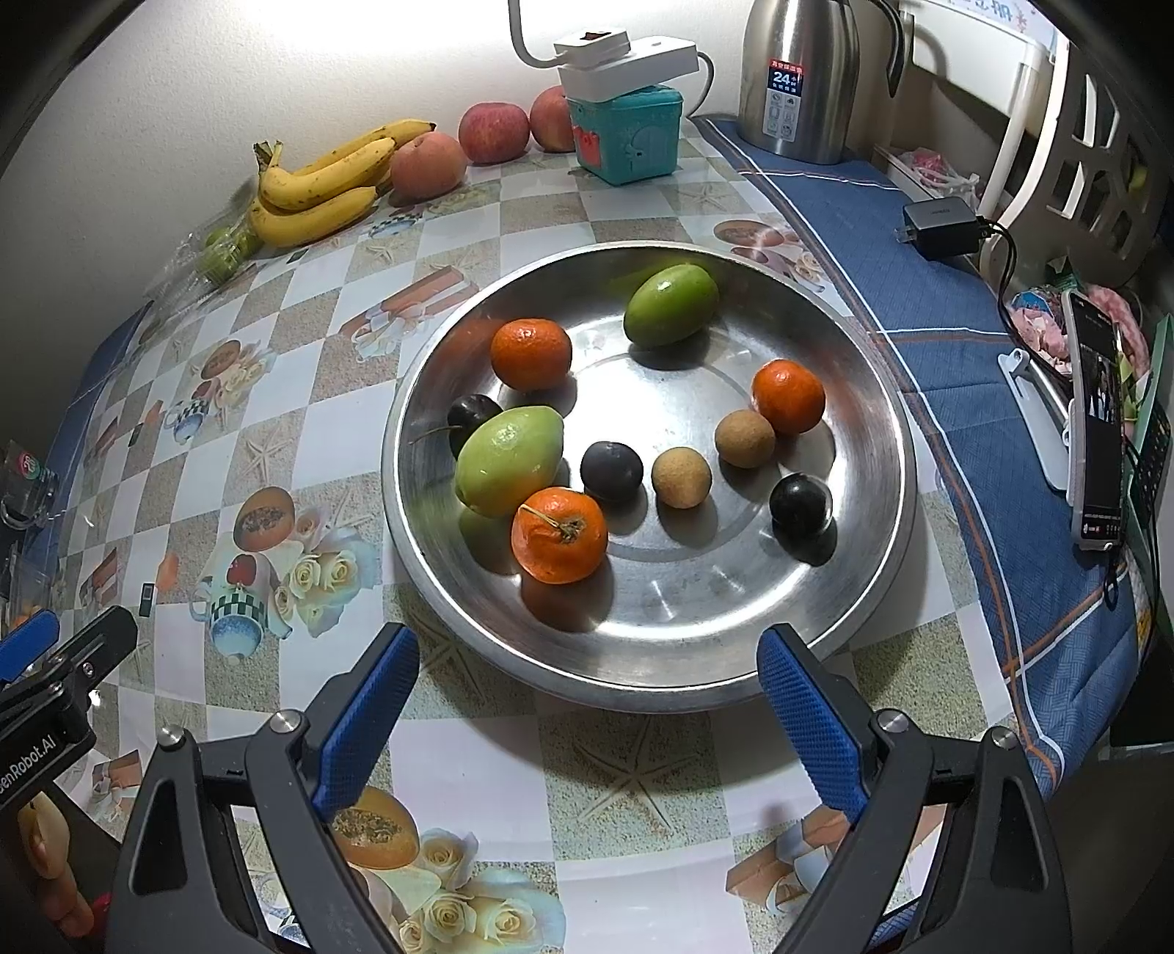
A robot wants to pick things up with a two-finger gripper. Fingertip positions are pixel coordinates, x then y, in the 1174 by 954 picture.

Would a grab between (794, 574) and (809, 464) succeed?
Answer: Yes

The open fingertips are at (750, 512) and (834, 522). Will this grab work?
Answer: Yes

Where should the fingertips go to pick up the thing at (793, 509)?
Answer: [[754, 531], [834, 498]]

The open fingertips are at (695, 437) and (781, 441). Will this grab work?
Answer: Yes

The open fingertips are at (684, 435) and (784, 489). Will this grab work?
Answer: No

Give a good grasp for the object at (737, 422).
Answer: [[700, 443], [779, 453]]

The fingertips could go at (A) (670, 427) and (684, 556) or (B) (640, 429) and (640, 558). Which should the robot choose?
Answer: A

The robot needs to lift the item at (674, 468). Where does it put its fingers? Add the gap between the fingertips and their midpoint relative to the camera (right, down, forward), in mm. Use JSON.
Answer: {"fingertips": [[627, 475], [732, 500]], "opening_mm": 48, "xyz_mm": [41, -7, 193]}

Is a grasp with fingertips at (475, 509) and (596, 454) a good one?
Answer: No

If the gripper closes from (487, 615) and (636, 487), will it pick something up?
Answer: No

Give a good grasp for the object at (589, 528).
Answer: [[498, 574], [629, 518]]

